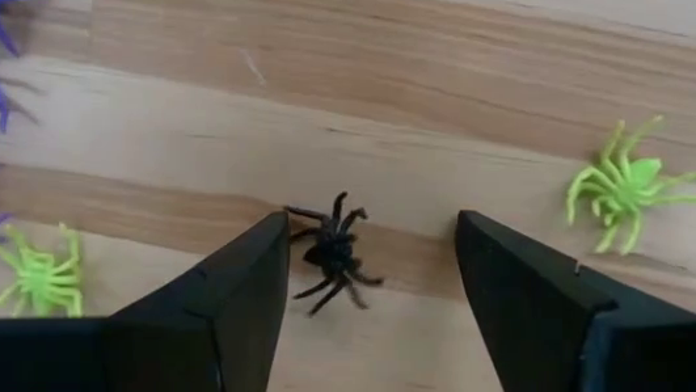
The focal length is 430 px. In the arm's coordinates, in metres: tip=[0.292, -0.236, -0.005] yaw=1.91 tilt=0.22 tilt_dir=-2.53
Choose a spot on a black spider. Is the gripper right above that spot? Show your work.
Black spider: pixel (332, 251)
Spot straight below the gripper: (380, 224)
Offset right in the picture: about -0.013 m
Offset up in the picture: about -0.007 m
Picture right, in the arm's axes = (cos(yaw), sin(yaw)) = (cos(1.91), sin(1.91)) = (-0.333, 0.943)
Picture up, in the arm's axes = (-sin(yaw), cos(yaw)) = (-0.943, -0.333)
Move = offset right * picture right + offset up * picture up = -0.013 * (-0.333, 0.943) + (-0.007) * (-0.943, -0.333) = (0.011, -0.010) m
New position = tip + move = (0.292, -0.236) + (0.011, -0.010) = (0.303, -0.246) m
Distance to move = sqrt(0.011^2 + (-0.010)^2) = 0.015 m
Lined up (within 0.02 m)? 0.015 < 0.02, so yes
